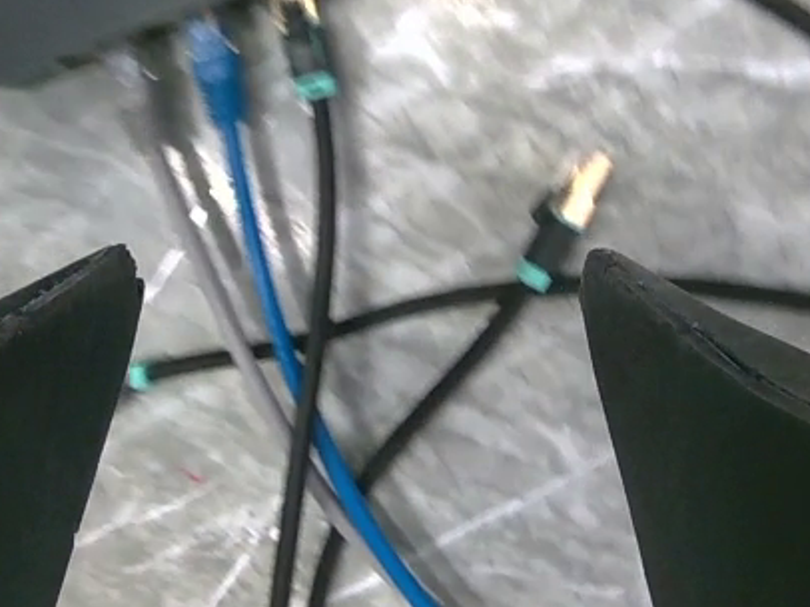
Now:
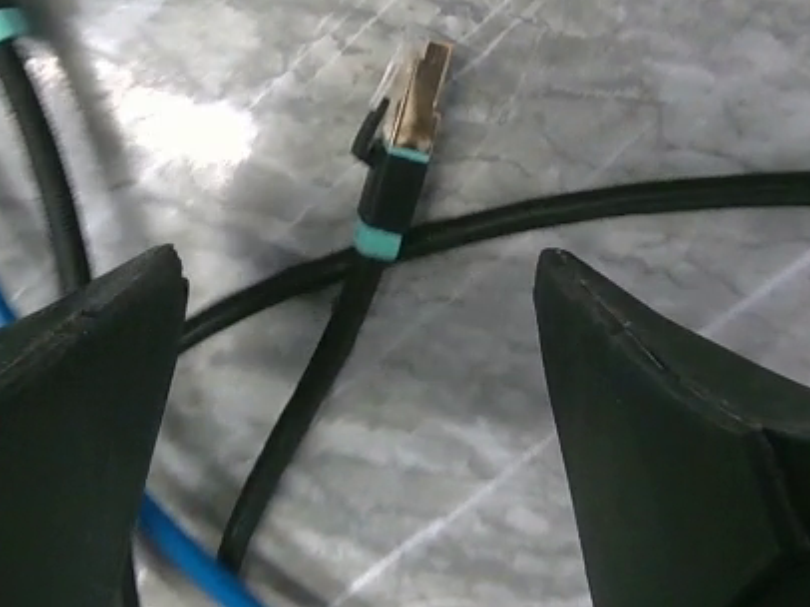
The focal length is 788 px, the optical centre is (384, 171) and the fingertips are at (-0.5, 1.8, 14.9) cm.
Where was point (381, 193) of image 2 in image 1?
[544, 245]
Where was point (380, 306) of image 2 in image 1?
[516, 327]
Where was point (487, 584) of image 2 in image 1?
[542, 561]
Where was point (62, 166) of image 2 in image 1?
[333, 181]
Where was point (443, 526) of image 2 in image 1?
[519, 506]
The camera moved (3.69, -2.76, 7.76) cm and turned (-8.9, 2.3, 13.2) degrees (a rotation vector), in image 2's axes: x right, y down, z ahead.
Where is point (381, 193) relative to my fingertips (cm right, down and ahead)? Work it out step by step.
In image 1: (544, 245)
Lens distortion: small
Without the rotation = (544, 245) rotated by (8.9, -2.3, -13.2) degrees = (510, 89)
Shift in x = 510 − 381 = 129 px
Pixels from centre = 510 − 384 = 126 px
Depth = (focal length × move right − pixels from centre × move ahead) ÷ shift = (788 × 3.69 − 126 × 7.76) ÷ 129 = (2907.72 − 977.76) ÷ 129 = 1929.96 ÷ 129 = 15.0 cm
Right of the camera = (x − centre x) × depth ÷ focal length = (381 − 384) × 15.0 ÷ 788 = -0.1 cm
Down from the camera = (y − centre y) × depth ÷ focal length = (193 − 171) × 15.0 ÷ 788 = 0.4 cm
Offset = (right, down, depth) − fingertips = (-0.1, 0.4, 15.0) − (-0.5, 1.8, 14.9) = (0.4, -1.4, 0.1) cm
Is that point where the fingertips would close? maybe
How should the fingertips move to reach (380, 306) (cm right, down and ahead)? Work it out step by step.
In image 1: (516, 327)
Lens distortion: small
Without the rotation = (516, 327) rotated by (8.9, -2.3, -13.2) degrees = (500, 173)
Shift in y = 173 − 306 = -133 px
Pixels from centre = 173 − 171 = 2 px
Depth = (focal length × move down − pixels from centre × move ahead) ÷ shift = (788 × (-2.76) − 2 × 7.76) ÷ (-133) = (-2174.88 − 15.52) ÷ (-133) = -2190.4 ÷ (-133) = 16.5 cm
Right of the camera = (x − centre x) × depth ÷ focal length = (380 − 384) × 16.5 ÷ 788 = -0.1 cm
Down from the camera = (y − centre y) × depth ÷ focal length = (306 − 171) × 16.5 ÷ 788 = 2.8 cm
Offset = (right, down, depth) − fingertips = (-0.1, 2.8, 16.5) − (-0.5, 1.8, 14.9) = (0.4, 1.0, 1.6) cm
Is that point where the fingertips would close? no
